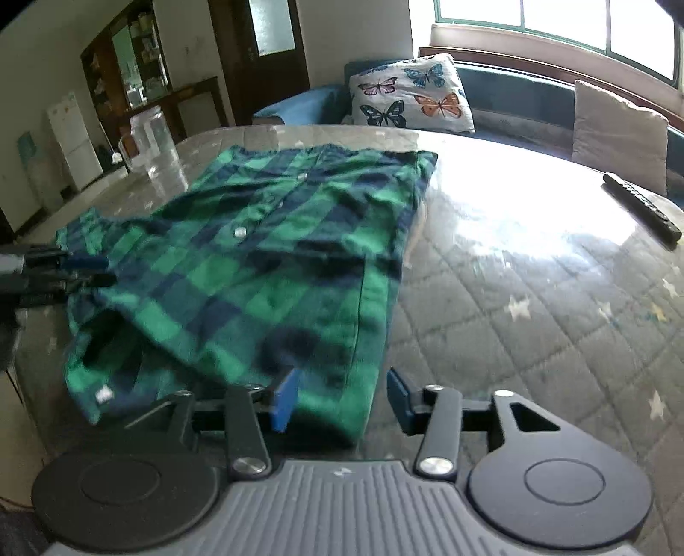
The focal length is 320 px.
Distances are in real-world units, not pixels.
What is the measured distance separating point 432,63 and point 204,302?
170.9cm

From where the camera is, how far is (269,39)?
6.702ft

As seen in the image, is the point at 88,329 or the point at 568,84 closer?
the point at 88,329

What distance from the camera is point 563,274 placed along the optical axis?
235 mm

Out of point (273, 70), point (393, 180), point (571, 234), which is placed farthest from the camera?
point (273, 70)

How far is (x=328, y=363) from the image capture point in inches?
7.49

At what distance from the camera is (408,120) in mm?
1360

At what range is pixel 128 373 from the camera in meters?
0.209

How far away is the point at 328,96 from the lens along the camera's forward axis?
1591 millimetres

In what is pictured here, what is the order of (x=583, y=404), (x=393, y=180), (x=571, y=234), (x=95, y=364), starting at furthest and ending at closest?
(x=393, y=180) → (x=571, y=234) → (x=95, y=364) → (x=583, y=404)

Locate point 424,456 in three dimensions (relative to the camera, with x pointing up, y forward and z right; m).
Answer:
(-0.034, 0.061, 0.017)

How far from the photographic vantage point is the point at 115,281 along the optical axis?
0.268 metres

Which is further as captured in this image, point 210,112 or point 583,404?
point 210,112

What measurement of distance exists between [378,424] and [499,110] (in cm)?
182.9

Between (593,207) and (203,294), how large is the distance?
467 millimetres

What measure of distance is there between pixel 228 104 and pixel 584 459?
3077 millimetres

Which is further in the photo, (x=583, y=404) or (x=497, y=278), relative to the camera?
(x=497, y=278)

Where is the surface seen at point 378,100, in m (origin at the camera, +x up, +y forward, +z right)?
(0.994, 1.383, 0.176)

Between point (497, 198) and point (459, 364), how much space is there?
0.237 meters

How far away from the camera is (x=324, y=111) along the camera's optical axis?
1.587 meters

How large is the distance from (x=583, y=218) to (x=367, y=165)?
29.7cm

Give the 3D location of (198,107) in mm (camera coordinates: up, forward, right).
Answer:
(1861, 2471, -1425)

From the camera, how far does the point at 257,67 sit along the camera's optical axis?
218.2 centimetres
